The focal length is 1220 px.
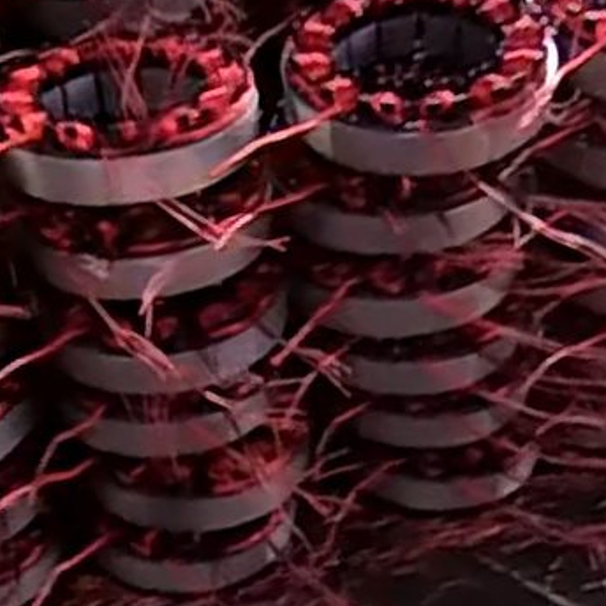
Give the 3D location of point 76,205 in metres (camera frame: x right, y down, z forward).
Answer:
(-0.072, -0.031, 0.384)

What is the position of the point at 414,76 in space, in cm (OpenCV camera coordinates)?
(4.0, -8.1, 45.1)

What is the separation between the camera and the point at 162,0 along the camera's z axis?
0.458 m

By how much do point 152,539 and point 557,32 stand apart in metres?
0.228

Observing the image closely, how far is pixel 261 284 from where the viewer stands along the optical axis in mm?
421

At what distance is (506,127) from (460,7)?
0.061 metres

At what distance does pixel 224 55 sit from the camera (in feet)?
1.391

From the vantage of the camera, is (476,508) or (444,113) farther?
(476,508)

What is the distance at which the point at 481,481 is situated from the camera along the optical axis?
0.481m

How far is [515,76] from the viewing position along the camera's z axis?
1.295 ft

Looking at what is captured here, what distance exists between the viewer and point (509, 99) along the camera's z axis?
0.395 m

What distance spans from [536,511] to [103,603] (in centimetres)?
17.7

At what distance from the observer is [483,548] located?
0.484m

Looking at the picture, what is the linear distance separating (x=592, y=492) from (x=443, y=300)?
130 mm

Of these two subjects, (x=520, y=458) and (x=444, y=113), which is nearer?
(x=444, y=113)

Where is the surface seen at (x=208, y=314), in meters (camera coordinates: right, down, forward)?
(-0.031, 0.004, 0.402)

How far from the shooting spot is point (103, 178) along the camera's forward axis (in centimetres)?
37.5

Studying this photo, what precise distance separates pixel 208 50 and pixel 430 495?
19.2 cm

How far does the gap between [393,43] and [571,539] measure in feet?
0.668

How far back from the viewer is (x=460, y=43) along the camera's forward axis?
440 millimetres
